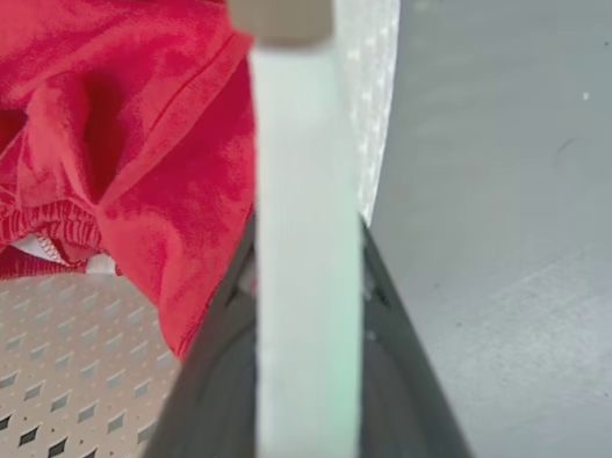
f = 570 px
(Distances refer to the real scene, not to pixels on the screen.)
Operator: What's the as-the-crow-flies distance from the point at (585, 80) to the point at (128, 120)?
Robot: 6.2 inches
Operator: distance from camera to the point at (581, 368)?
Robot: 9.2 inches
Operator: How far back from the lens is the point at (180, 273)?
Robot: 7.3 inches
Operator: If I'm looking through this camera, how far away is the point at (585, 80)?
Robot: 7.7 inches
